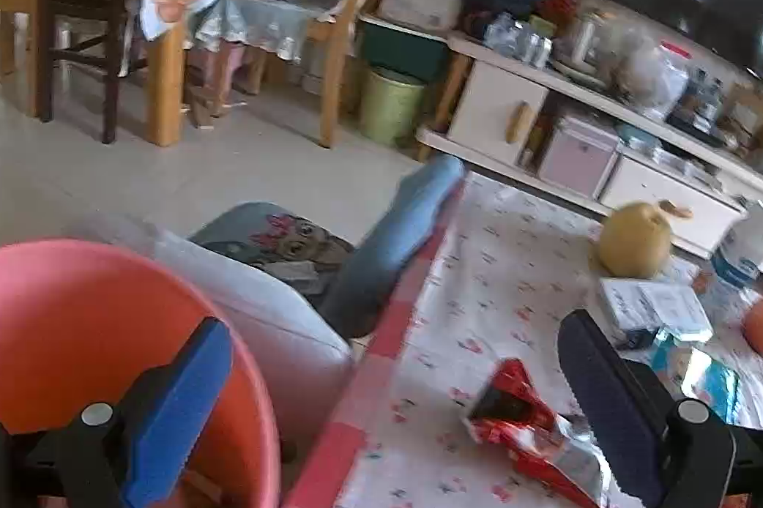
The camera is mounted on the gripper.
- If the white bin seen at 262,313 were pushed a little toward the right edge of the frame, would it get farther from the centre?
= no
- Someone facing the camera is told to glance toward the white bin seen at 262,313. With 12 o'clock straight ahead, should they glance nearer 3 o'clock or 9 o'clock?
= 3 o'clock
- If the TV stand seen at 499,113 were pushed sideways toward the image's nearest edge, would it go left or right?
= right
